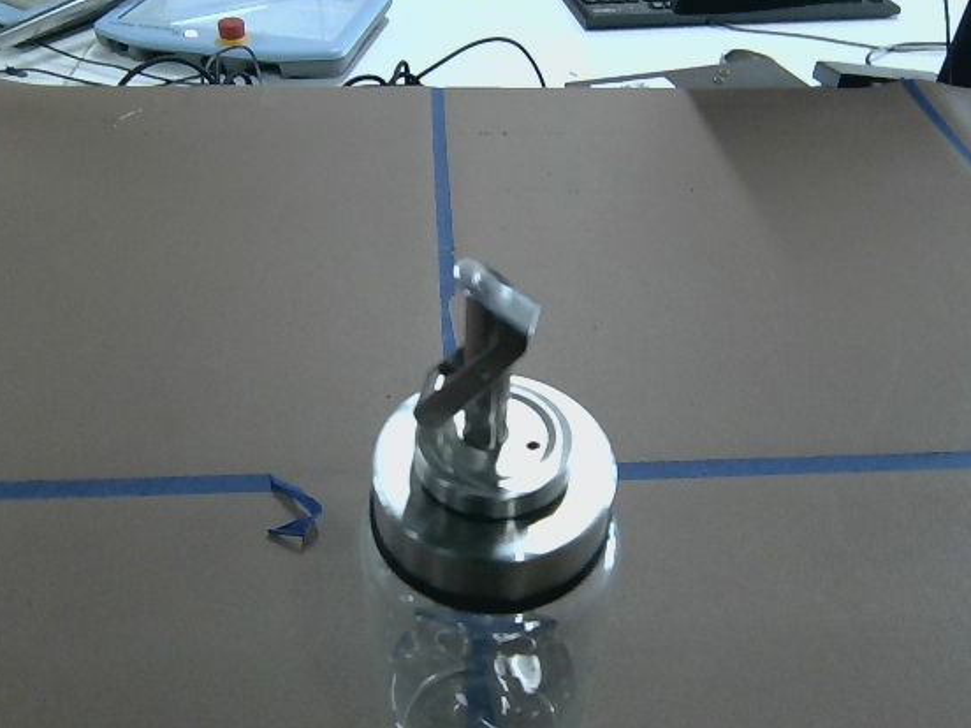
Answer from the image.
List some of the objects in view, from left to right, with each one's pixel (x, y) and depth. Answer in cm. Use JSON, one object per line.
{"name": "red push button", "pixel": [231, 29], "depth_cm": 86.5}
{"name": "black cable", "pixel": [401, 76], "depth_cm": 73.7}

